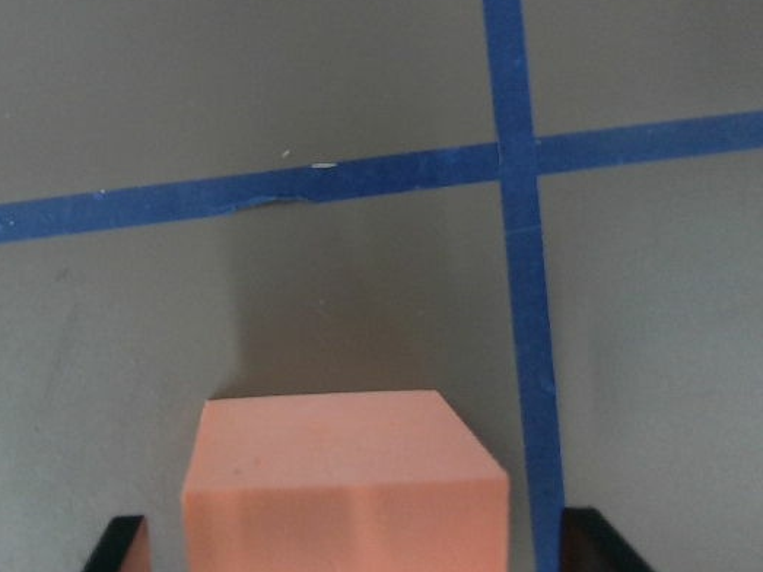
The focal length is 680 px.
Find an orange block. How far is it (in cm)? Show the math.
Location: (343, 511)
Edges: (184, 511), (506, 511)
Size in the image = 506 - 184 = 322 px
True size ≈ 5.9 cm
Depth = focal length * true size / size in the image = 680 * 5.9 / 322 = 12.5 cm
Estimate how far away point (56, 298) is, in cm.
17.7
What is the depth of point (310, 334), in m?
0.180
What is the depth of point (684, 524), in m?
0.190
